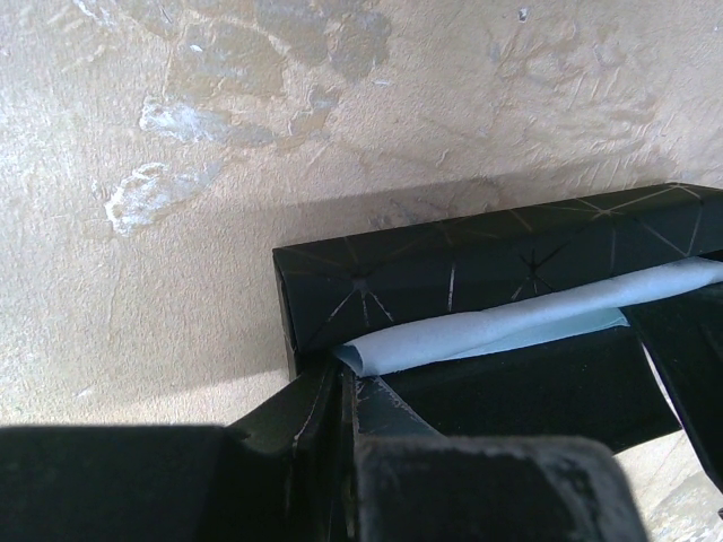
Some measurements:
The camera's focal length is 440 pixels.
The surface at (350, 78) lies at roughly 12.3 centimeters from the camera.
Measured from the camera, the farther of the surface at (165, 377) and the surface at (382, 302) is the surface at (165, 377).
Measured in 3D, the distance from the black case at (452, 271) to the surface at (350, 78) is 6.1 centimeters.
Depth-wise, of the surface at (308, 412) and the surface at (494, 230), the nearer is the surface at (308, 412).
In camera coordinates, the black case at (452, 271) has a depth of 12.1 centimeters.
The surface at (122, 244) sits 12.0 centimeters from the camera.
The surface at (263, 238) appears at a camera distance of 13.2 centimeters.
